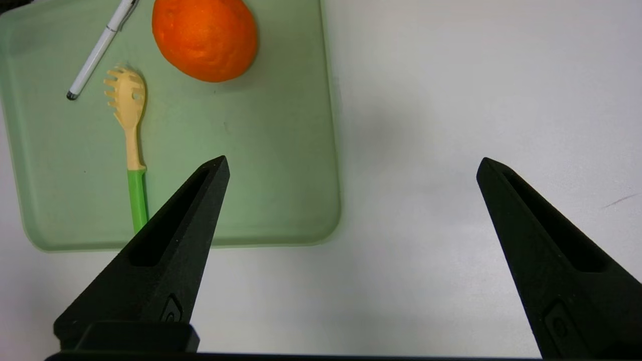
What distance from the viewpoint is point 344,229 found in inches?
11.33

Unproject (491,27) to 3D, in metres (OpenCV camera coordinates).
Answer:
(0.127, -0.118, 0.245)

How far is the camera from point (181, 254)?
77 mm

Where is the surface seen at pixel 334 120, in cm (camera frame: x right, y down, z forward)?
(0.9, -5.3, 28.1)

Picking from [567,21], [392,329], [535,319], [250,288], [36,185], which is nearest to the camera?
[535,319]

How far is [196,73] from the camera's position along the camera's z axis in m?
0.26

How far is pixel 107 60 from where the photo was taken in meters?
0.34

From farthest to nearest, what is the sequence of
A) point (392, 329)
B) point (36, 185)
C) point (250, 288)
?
1. point (36, 185)
2. point (250, 288)
3. point (392, 329)

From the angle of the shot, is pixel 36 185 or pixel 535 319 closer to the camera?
pixel 535 319

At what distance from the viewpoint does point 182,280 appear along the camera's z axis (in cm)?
7.7

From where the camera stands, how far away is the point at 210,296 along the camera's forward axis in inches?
13.03

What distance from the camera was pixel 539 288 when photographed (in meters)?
0.08

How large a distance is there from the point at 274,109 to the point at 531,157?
0.699ft

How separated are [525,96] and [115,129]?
385 millimetres

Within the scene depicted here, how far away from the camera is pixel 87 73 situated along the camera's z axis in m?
0.34

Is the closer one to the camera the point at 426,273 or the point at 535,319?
the point at 535,319

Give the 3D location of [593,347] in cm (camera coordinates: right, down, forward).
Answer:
(5.3, 3.2, 6.4)

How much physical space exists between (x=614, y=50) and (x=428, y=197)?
16.3cm

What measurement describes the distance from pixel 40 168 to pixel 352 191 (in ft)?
1.20

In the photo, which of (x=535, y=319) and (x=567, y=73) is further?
(x=567, y=73)

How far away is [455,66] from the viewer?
0.831ft

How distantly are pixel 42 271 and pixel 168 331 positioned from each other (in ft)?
1.54

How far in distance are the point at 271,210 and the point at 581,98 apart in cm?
26.0
